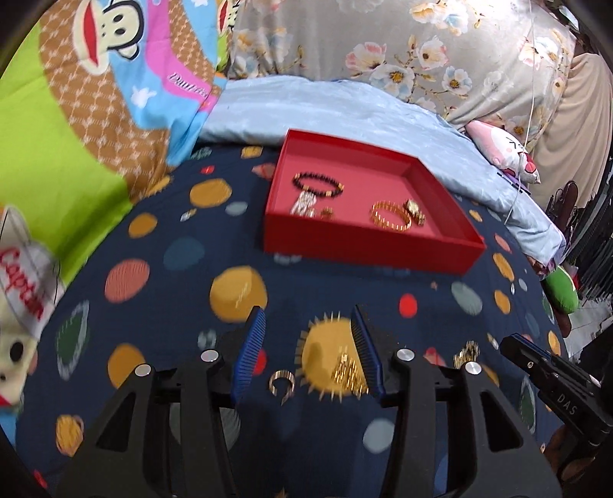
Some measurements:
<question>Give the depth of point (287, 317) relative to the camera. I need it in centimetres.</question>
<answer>17.6 cm</answer>
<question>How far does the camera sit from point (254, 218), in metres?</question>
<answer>0.250 m</answer>
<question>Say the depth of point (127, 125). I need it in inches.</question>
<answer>9.8 in</answer>
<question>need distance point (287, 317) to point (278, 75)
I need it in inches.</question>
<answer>44.4 in</answer>
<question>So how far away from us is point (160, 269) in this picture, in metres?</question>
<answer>0.181 m</answer>
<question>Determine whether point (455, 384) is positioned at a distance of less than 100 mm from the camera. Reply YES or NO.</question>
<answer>YES</answer>
